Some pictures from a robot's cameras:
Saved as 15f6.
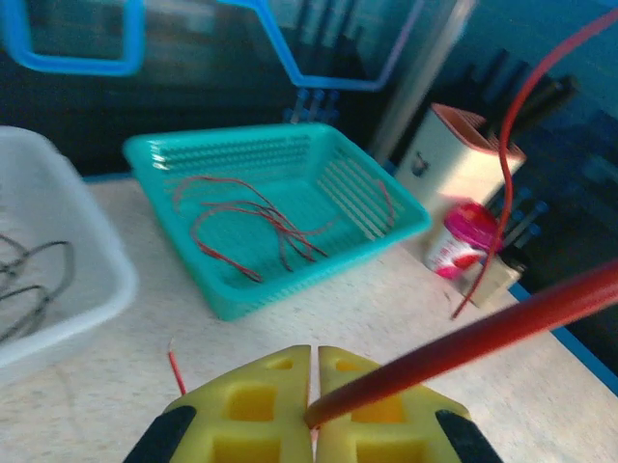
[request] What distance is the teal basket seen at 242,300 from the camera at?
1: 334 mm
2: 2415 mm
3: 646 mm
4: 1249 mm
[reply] 1
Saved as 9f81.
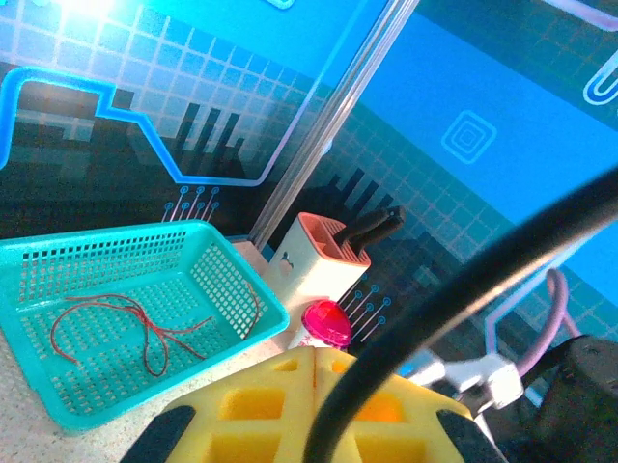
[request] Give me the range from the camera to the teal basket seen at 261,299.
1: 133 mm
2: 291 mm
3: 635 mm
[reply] 3
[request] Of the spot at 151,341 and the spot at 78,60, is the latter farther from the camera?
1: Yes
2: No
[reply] 2
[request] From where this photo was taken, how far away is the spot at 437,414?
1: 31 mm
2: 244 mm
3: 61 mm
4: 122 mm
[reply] 3
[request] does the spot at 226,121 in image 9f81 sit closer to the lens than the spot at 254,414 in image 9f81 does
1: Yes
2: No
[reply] 2
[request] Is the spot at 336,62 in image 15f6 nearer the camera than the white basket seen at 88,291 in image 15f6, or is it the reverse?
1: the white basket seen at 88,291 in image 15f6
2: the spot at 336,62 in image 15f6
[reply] 1
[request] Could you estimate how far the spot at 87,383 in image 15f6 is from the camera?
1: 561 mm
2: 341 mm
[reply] 2
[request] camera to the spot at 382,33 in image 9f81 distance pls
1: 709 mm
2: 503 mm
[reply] 1
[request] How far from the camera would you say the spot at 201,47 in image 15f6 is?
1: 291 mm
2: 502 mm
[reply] 2
